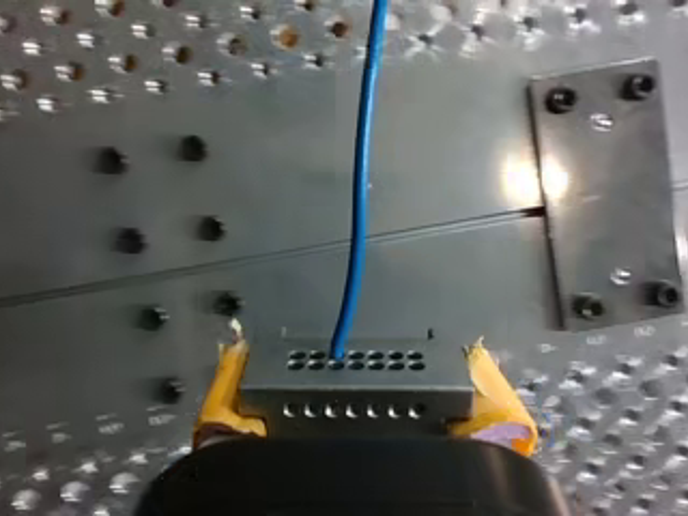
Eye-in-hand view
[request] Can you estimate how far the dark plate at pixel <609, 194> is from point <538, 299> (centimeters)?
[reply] 4.9cm
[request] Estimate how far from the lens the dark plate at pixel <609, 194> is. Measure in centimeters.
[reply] 25.3cm
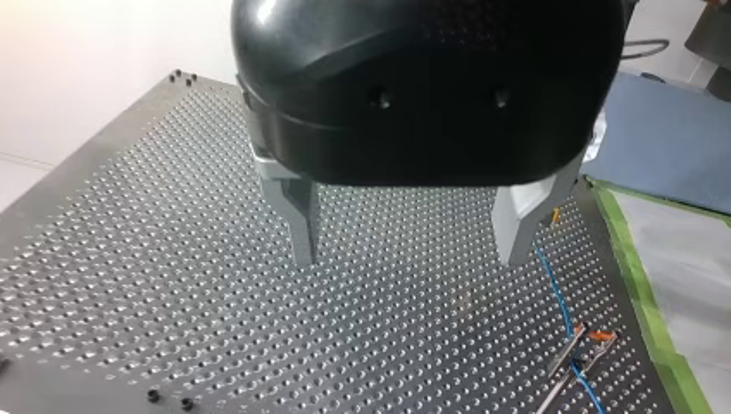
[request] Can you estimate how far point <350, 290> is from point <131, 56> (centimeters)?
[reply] 125.0cm
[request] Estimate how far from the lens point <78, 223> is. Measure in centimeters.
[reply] 60.8cm
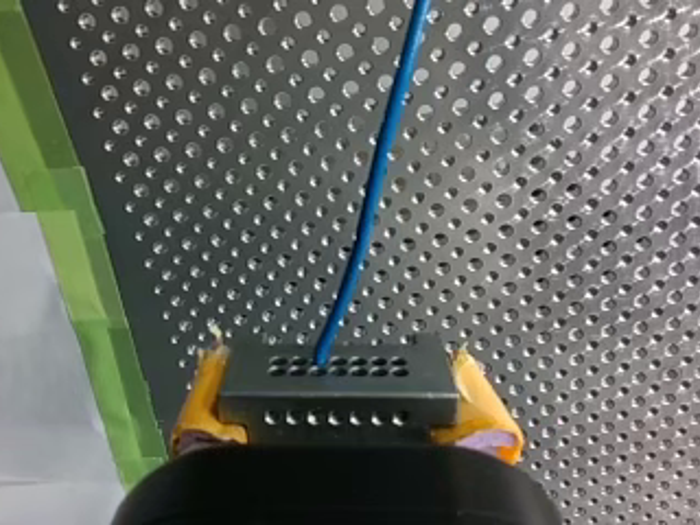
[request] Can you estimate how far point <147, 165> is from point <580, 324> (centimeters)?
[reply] 29.5cm
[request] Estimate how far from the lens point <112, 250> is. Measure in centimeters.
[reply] 43.1cm
